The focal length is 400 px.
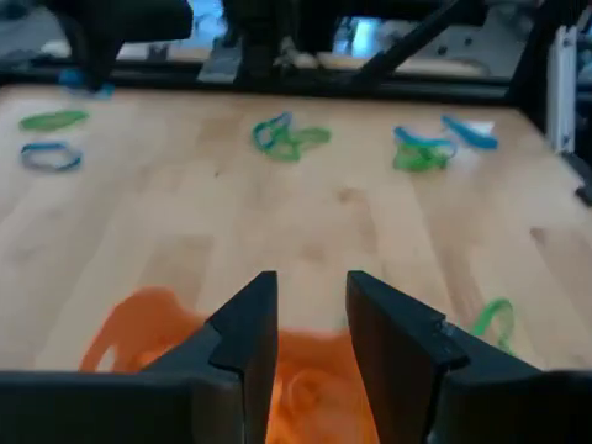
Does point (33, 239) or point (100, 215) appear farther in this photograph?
point (100, 215)

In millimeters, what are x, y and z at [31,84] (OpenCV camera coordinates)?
(-375, -195, 544)

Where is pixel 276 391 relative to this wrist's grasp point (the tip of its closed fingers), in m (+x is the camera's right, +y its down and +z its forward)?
(-0.015, 0.070, 0.100)

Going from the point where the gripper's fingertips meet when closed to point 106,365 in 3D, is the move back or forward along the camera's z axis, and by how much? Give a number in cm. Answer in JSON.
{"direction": "forward", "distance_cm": 9.1}

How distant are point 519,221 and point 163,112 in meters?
0.417

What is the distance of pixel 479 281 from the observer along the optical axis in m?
0.318

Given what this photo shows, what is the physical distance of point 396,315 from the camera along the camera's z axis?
3.09 inches

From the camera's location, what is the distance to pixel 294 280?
30.7 cm

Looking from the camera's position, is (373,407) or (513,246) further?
(513,246)

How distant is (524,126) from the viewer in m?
0.521

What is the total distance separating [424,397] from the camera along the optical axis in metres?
0.064

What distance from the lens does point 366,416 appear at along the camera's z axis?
8.84 inches

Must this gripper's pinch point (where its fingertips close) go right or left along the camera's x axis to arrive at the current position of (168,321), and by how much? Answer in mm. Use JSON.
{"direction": "left", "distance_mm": 80}

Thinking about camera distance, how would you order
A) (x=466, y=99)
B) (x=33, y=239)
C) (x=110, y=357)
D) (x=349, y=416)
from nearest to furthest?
(x=110, y=357), (x=349, y=416), (x=33, y=239), (x=466, y=99)

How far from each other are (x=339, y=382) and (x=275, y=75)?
17.10 inches

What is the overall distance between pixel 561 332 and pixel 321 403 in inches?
7.18

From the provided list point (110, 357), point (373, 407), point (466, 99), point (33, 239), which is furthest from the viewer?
point (466, 99)

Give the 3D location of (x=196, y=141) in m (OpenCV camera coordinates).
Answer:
(-0.114, -0.093, 0.454)

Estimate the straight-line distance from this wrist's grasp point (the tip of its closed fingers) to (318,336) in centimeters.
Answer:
12.6

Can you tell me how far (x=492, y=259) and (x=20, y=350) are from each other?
356mm

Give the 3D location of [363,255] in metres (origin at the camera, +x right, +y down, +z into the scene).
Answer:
(0.055, 0.028, 0.332)

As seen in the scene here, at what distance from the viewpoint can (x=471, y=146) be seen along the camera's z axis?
47.6 cm

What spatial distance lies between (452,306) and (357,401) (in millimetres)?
111

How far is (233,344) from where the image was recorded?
65 mm

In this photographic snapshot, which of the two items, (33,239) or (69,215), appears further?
(69,215)

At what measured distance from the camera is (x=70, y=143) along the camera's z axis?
0.435 metres

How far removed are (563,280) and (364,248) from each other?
0.515ft
